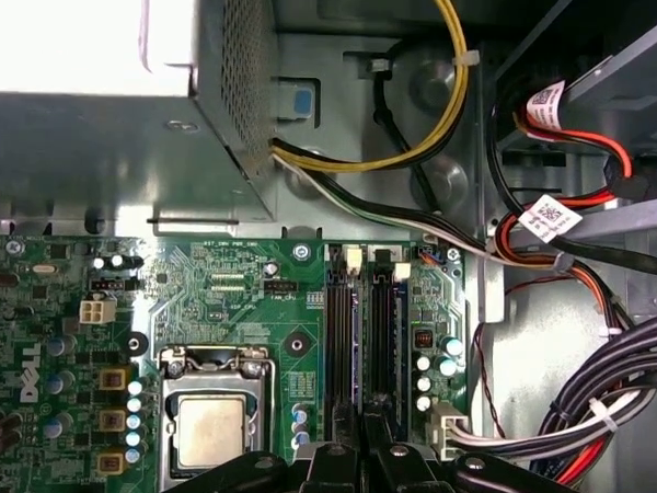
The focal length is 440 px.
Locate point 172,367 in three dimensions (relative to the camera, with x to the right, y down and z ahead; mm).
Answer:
(-71, 55, 197)

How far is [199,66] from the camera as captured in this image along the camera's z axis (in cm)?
6.8

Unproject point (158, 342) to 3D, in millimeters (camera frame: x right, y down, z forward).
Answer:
(-79, 44, 201)

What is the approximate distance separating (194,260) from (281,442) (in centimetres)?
9.4

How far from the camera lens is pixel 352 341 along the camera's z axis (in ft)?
0.654

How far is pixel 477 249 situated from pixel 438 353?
52 mm

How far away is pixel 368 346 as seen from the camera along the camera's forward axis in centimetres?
19.6

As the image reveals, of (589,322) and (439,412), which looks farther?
(589,322)

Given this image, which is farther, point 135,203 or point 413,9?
point 413,9

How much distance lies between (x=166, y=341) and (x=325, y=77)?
0.501 feet

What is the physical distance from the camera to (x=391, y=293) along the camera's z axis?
189mm

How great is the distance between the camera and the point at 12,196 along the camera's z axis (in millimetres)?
153

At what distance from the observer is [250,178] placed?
0.128m

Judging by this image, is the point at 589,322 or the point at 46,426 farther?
the point at 589,322

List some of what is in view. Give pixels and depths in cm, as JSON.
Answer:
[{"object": "long black slot rails", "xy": [339, 333], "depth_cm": 20.1}]

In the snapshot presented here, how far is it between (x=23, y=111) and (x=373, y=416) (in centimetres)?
11.4

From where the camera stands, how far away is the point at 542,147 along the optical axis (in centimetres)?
21.4

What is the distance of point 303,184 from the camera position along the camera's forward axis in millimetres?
219
